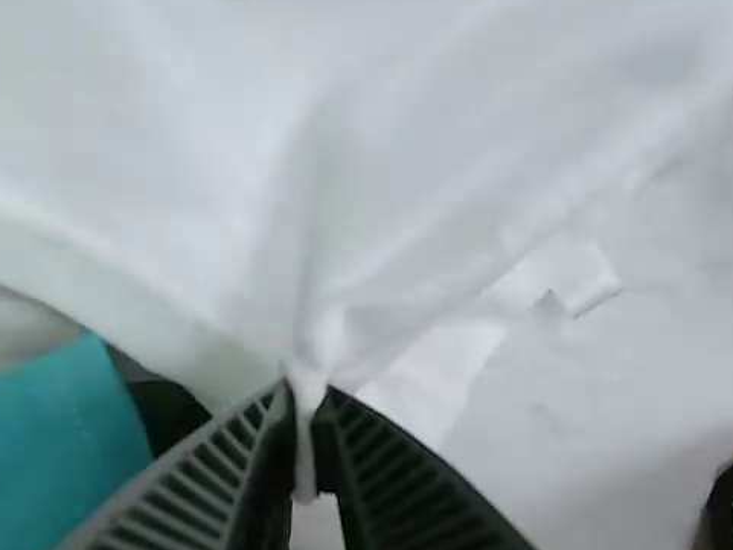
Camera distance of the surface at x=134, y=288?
5.2 inches
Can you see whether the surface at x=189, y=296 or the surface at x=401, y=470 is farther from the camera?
The surface at x=189, y=296
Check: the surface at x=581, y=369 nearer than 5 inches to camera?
No
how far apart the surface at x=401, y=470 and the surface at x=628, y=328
4.2 inches
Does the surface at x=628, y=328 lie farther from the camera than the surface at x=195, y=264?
Yes
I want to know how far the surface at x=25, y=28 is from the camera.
4.5 inches
